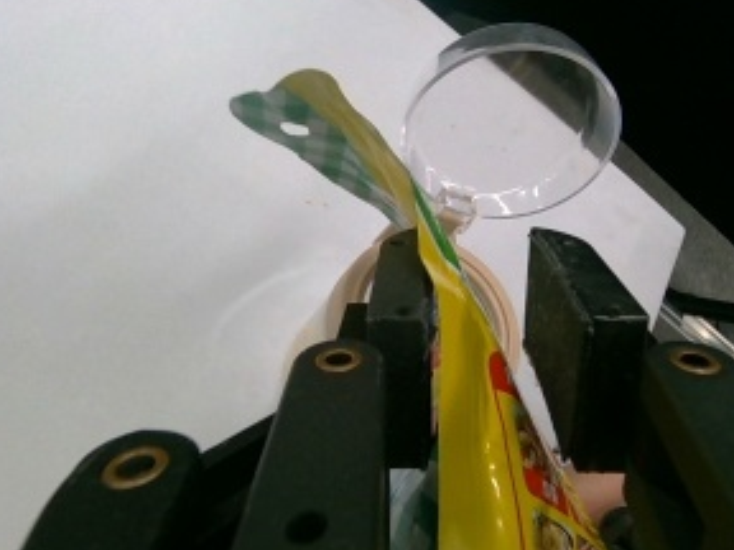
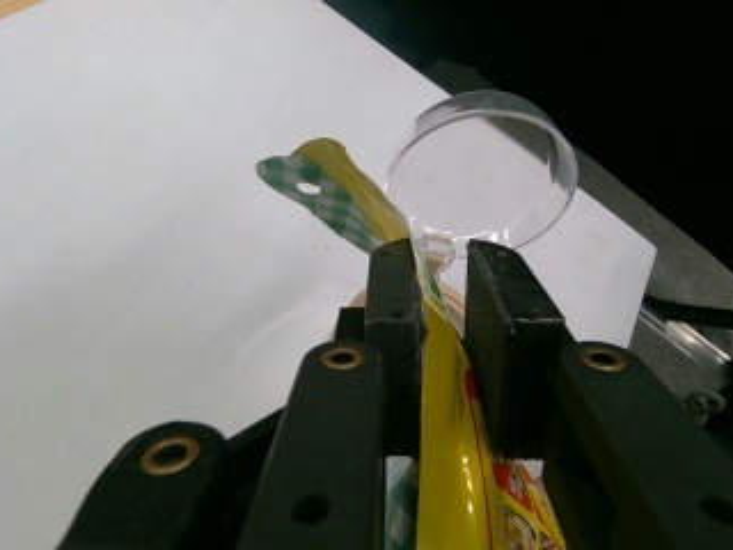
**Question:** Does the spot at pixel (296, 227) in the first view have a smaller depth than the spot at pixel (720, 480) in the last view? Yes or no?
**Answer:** No.

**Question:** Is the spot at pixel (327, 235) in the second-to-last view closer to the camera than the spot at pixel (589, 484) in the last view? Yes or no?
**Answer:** No.

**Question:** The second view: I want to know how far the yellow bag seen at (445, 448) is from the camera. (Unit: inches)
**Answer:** Approximately 3.2 inches.

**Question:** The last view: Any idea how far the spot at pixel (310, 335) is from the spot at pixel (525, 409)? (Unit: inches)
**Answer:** Approximately 9.5 inches.

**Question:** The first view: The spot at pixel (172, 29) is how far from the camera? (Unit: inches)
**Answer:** Approximately 13.8 inches.

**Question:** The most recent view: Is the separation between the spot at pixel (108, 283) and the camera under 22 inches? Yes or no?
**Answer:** Yes.

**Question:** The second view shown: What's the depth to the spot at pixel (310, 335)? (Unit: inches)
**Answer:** Approximately 12.3 inches.

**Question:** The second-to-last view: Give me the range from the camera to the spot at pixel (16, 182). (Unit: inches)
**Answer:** Approximately 11.1 inches.

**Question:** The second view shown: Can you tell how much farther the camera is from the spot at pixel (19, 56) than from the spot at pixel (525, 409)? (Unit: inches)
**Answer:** Approximately 10.2 inches.

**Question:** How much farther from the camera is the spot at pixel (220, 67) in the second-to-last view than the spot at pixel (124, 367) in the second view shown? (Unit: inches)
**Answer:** 3.0 inches.

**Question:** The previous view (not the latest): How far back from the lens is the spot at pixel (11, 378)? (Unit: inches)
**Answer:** Approximately 9.8 inches.

